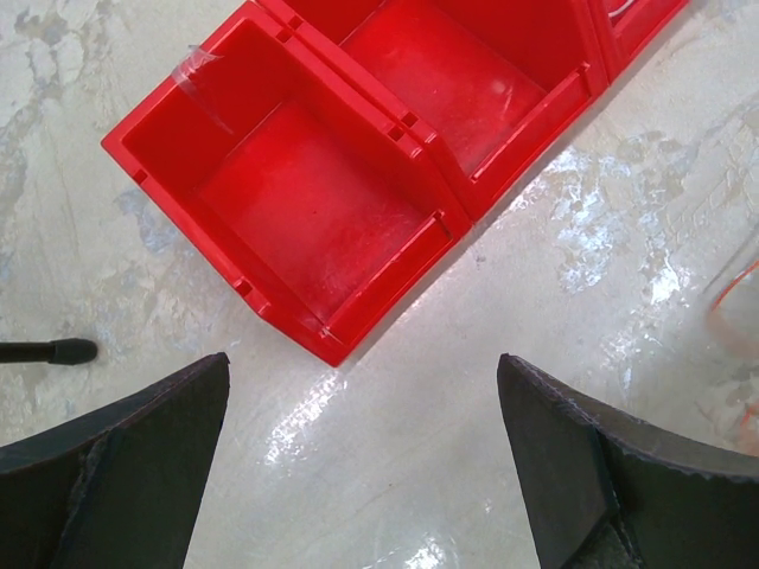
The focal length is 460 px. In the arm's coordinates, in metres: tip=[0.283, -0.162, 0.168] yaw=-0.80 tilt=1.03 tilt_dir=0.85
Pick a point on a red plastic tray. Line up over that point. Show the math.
Red plastic tray: at (312, 202)
Spot straight below the gripper: (404, 369)
Gap right in the image: about -0.062 m
Gap up in the image: about 0.114 m
Image right, in the arm's axes = (cos(yaw), sin(yaw)) = (cos(-0.80), sin(-0.80)) = (0.697, -0.717)
Image up, in the arm's axes = (-sin(yaw), cos(yaw)) = (0.717, 0.697)
Move = gap right * image right + gap up * image up = -0.062 * (0.697, -0.717) + 0.114 * (0.717, 0.697) = (0.039, 0.124) m
Target = tip + move = (0.283, -0.162) + (0.039, 0.124) = (0.322, -0.038) m
Distance to move = sqrt(0.039^2 + 0.124^2) = 0.130 m
Lined up already (within 0.02 m)? 0.130 >= 0.02, so no
